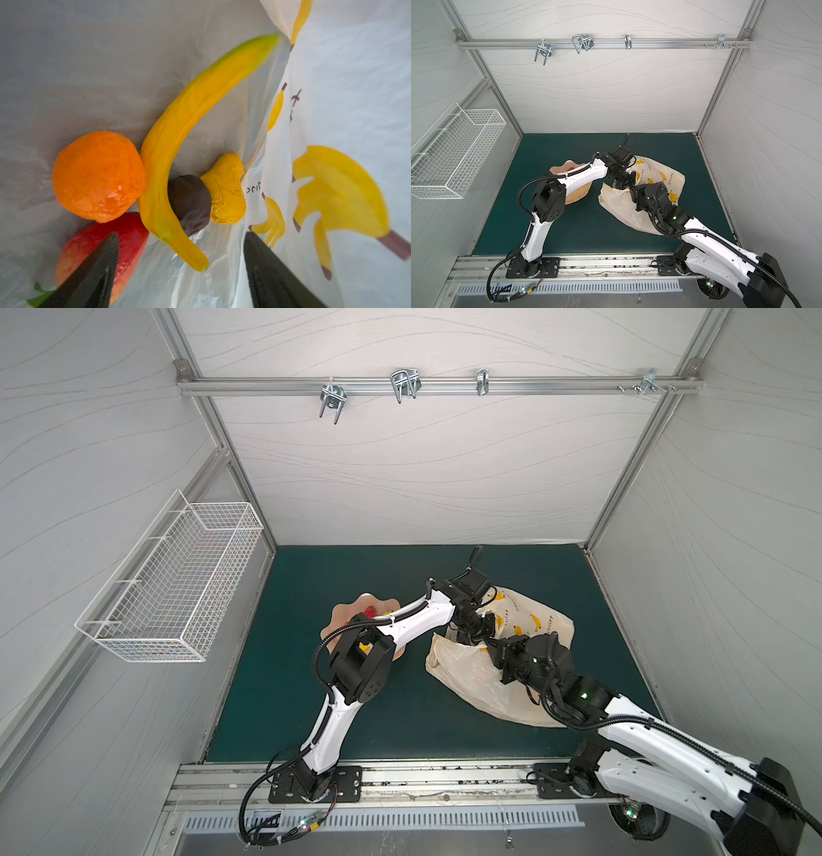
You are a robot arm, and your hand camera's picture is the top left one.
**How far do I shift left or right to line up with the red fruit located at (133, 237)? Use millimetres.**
36 mm left

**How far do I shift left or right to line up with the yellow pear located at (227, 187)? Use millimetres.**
54 mm right

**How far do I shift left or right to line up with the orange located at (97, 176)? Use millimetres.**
49 mm left

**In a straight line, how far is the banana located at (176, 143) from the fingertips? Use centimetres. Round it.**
7 cm

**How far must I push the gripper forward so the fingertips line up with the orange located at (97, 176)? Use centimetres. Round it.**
3 cm

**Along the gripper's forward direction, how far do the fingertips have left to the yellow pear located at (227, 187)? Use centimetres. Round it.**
10 cm

